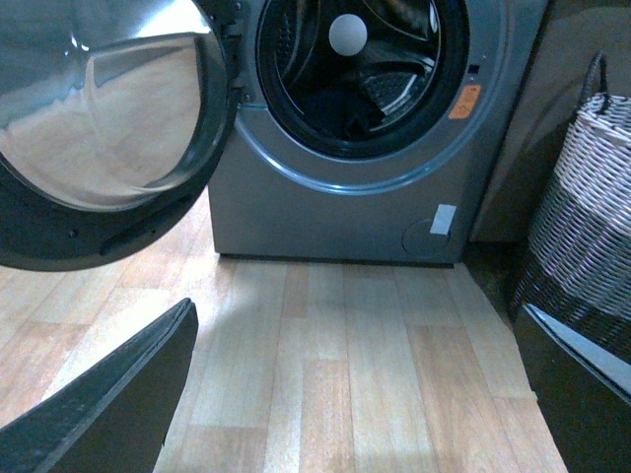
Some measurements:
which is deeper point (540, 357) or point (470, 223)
Point (470, 223)
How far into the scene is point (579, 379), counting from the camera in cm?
~8 centimeters
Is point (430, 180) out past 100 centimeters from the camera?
No
